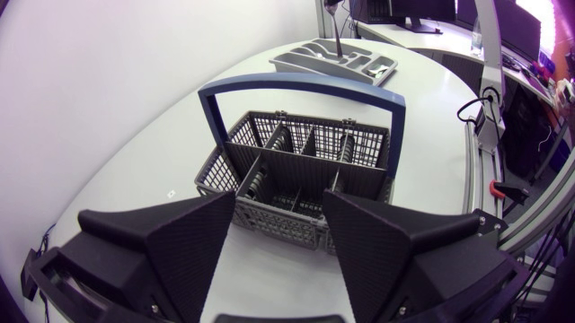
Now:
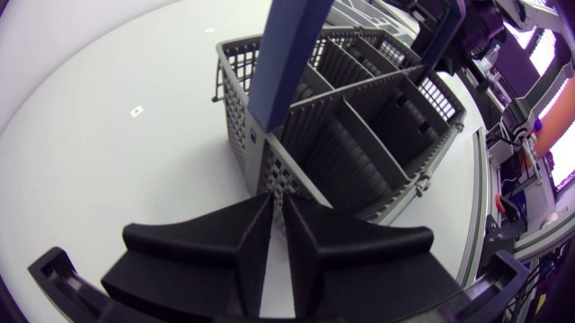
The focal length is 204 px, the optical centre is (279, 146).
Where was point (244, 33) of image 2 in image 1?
[236, 118]
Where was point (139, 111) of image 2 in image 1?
[173, 194]
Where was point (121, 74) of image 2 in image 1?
[156, 168]
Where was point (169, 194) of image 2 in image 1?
hidden
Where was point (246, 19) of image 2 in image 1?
[237, 103]
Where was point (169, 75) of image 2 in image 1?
[188, 166]
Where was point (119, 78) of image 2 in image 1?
[155, 171]
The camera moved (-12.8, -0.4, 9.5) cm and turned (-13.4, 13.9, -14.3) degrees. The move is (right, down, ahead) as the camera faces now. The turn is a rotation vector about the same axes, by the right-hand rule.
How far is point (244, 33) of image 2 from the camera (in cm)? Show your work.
Same point in image 1: (236, 118)
Lens distortion: too large to triangulate
Depth ≈ 35.7 cm
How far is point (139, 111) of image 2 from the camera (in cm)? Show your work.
Same point in image 1: (173, 194)
Lens distortion: too large to triangulate
Depth ≈ 22.4 cm
